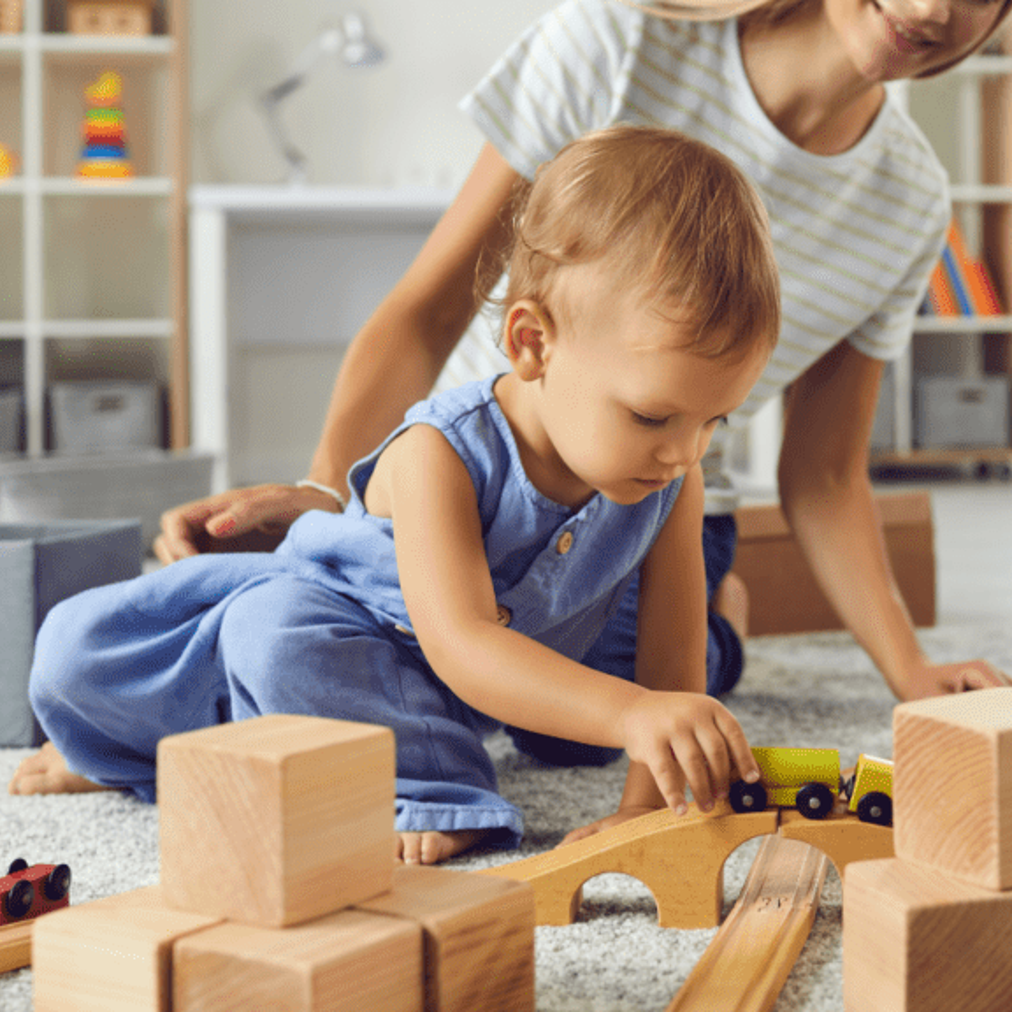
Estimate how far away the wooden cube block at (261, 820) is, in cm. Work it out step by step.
Edge pixels: (159, 820), (393, 820)
True size ≈ 7.5 cm
Size in pixels = 393 - 159 = 234 px
Focal length ≈ 1380 px
Depth = focal length × true size / size in pixels = 1380 × 7.5 / 234 = 44.2 cm
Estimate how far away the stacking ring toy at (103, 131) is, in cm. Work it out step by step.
Edge pixels: (104, 71), (107, 178)
True size ≈ 24.8 cm
Size in pixels = √((107 - 104)² + (178 - 71)²) = 107 px
Depth = focal length × true size / size in pixels = 1380 × 24.8 / 107 = 319.9 cm
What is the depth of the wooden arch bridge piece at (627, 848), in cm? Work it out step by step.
Edge pixels: (482, 870), (738, 846)
True size ≈ 11.4 cm
Size in pixels = √((738 - 482)² + (870 - 846)²) = 257 px
Depth = focal length × true size / size in pixels = 1380 × 11.4 / 257 = 61.2 cm
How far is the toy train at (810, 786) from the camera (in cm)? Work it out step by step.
Edge pixels: (730, 787), (892, 802)
True size ≈ 7.3 cm
Size in pixels = √((892 - 730)² + (802 - 787)²) = 163 px
Depth = focal length × true size / size in pixels = 1380 × 7.3 / 163 = 61.8 cm
